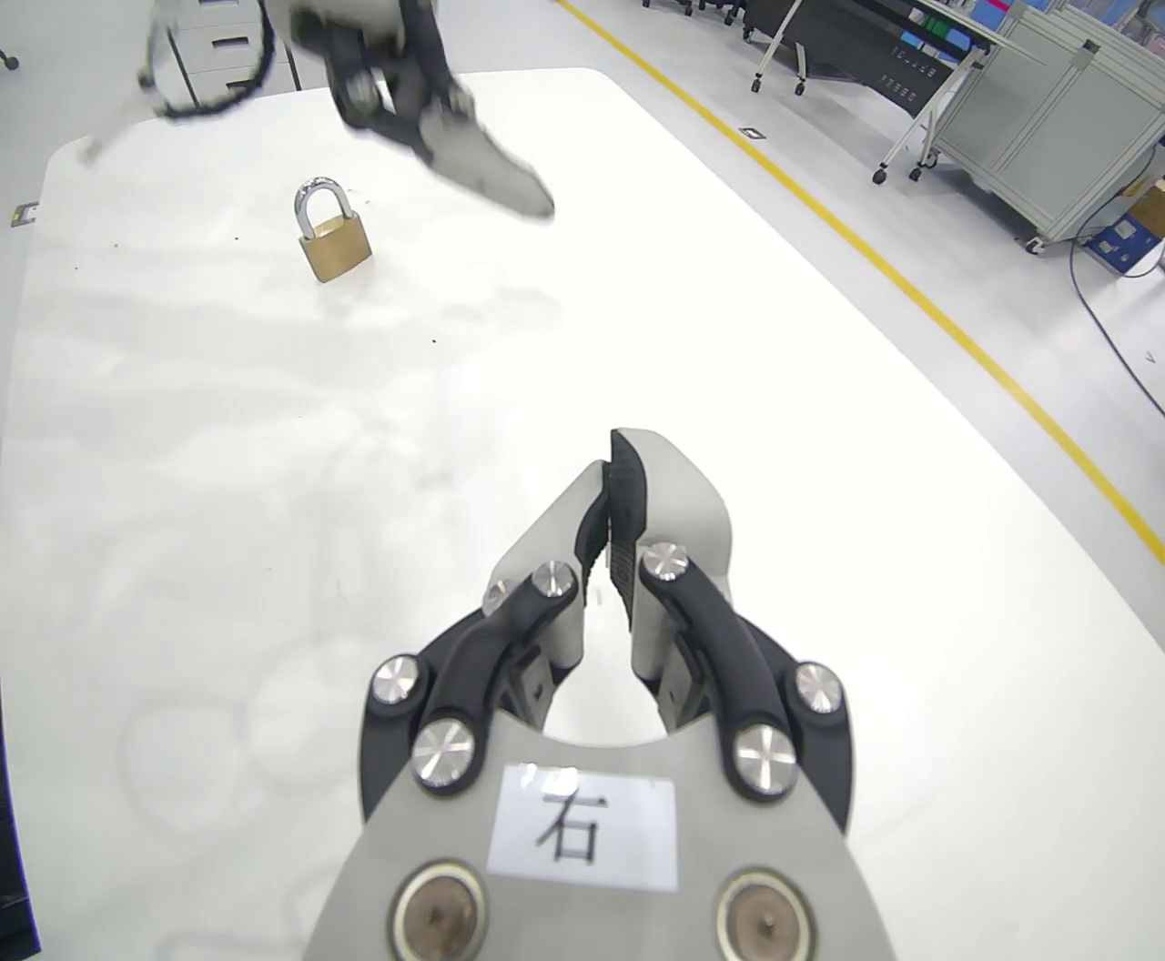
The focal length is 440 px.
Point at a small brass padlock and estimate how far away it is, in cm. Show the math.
Position in the image: (338, 245)
Endpoints: (299, 240), (354, 212)
Size in pixels = sqrt((354 - 299)^2 + (240 - 212)^2) = 62 px
True size ≈ 4.1 cm
Depth = focal length * true size / size in pixels = 440 * 4.1 / 62 = 29.1 cm
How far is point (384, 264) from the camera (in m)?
0.319
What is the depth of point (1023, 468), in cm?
135.2
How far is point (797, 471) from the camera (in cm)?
27.8
